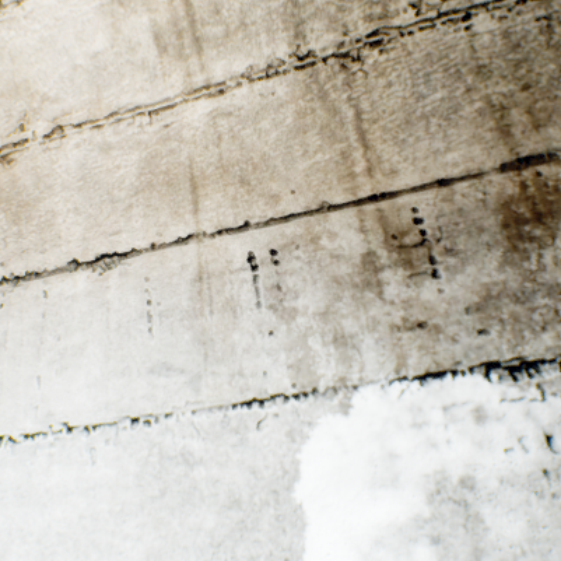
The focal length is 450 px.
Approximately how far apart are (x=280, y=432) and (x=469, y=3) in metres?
0.87

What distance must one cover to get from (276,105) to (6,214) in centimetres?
69

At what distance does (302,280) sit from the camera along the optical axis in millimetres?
842

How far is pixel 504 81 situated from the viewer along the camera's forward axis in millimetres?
836

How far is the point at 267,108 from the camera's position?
92 centimetres

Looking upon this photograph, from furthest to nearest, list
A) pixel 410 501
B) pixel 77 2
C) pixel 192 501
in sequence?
pixel 77 2
pixel 192 501
pixel 410 501

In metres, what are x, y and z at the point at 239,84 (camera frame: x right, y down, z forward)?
(-0.09, -0.42, 0.93)

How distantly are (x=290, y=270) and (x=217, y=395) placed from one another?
262 mm

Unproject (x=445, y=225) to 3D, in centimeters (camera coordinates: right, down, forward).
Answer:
(29, -10, 81)

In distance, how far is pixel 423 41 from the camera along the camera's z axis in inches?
34.0

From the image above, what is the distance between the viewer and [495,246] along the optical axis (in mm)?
783

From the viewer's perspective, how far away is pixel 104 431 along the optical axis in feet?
2.76

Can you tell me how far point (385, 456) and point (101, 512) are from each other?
494 millimetres

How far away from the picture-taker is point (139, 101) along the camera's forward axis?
38.0 inches

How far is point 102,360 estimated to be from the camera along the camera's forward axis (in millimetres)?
887

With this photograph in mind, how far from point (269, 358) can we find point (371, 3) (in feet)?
2.40

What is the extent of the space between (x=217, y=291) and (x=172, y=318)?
103 millimetres

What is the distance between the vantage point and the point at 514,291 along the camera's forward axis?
2.49 ft

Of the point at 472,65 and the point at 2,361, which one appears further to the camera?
the point at 2,361

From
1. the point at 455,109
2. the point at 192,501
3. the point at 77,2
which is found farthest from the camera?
the point at 77,2

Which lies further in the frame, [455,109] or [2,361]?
[2,361]

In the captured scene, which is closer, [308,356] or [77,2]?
[308,356]

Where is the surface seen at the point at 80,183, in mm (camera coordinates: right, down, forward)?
(-465, -225, 993)
